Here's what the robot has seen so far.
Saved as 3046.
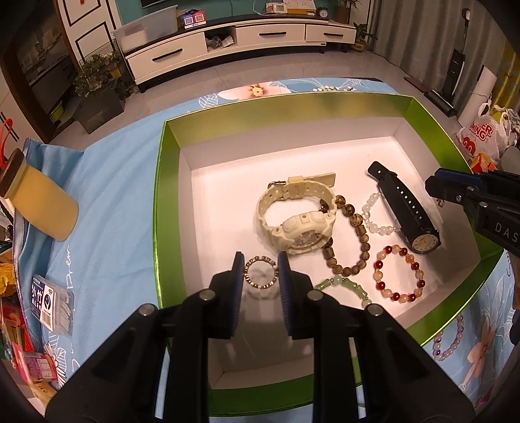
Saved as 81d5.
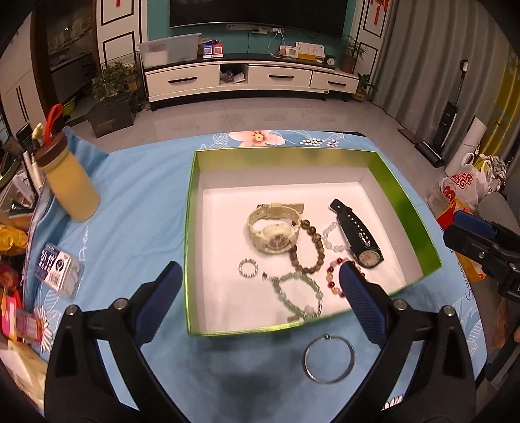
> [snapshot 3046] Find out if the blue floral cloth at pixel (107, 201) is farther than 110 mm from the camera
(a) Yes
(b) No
(a) Yes
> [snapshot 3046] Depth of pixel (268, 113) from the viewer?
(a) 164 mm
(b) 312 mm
(a) 164 mm
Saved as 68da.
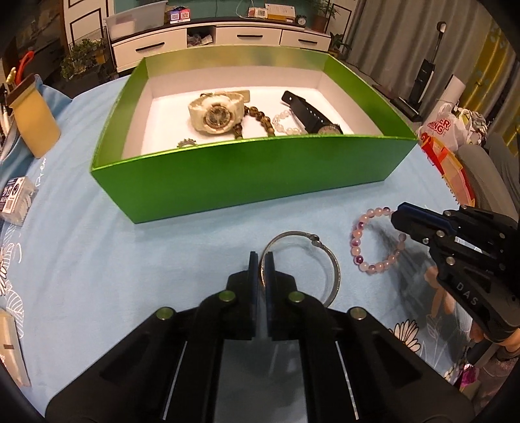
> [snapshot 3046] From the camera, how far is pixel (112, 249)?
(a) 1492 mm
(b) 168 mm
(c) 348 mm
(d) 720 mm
(b) 168 mm
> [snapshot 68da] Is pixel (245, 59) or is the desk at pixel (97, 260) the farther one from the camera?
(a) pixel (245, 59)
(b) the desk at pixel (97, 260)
(a) pixel (245, 59)
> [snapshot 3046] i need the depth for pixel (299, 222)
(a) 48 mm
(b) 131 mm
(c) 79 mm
(b) 131 mm
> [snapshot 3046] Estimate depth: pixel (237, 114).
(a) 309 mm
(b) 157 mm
(b) 157 mm
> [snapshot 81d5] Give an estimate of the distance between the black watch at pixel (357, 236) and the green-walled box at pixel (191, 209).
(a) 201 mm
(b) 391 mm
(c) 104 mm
(a) 201 mm
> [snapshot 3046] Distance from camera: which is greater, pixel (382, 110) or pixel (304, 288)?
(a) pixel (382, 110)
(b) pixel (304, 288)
(a) pixel (382, 110)
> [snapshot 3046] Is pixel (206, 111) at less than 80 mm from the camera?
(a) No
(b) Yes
(a) No
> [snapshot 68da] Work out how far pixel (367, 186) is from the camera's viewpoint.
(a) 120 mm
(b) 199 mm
(b) 199 mm
